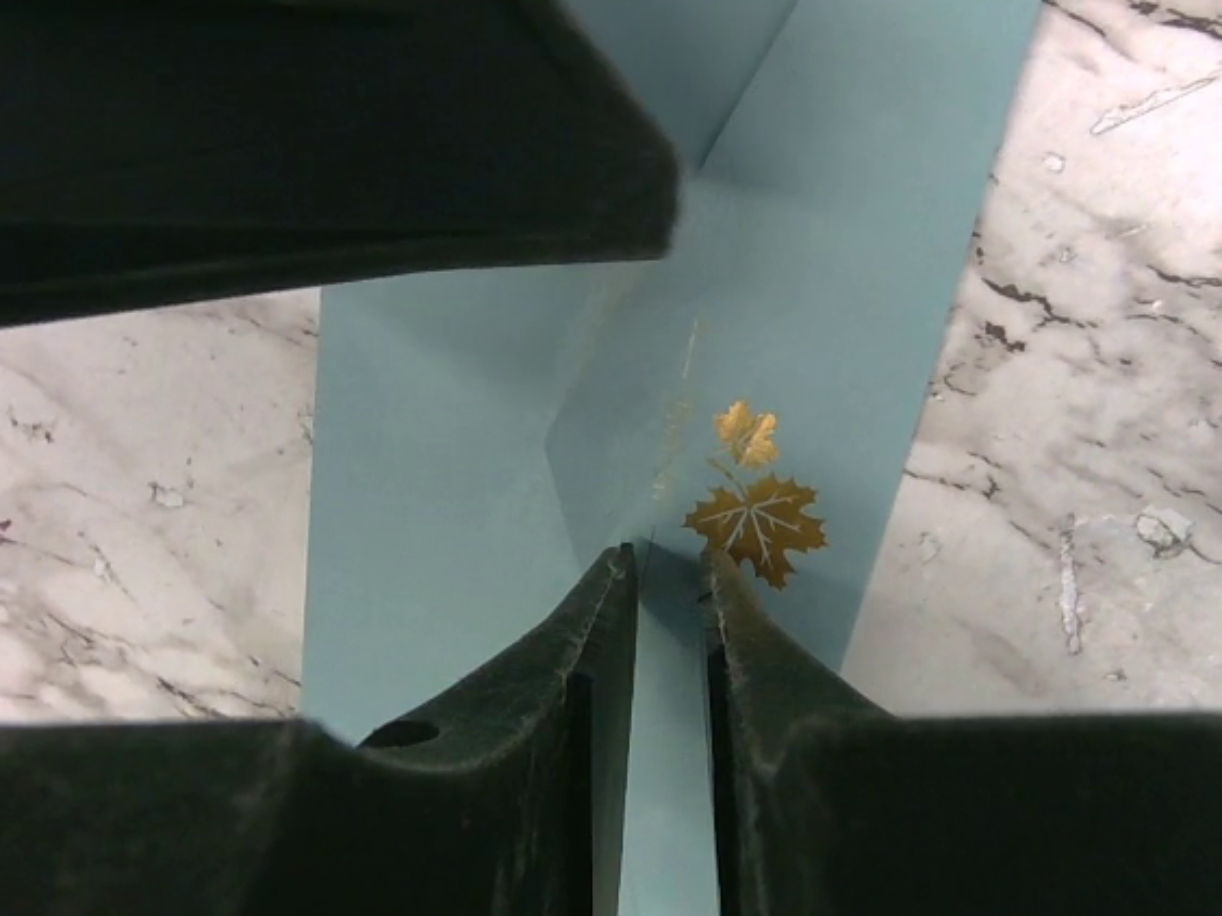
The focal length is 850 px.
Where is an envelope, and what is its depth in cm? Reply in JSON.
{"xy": [524, 417], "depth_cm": 15.4}
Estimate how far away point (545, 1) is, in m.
0.079
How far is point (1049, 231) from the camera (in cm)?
12.4
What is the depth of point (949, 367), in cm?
13.3
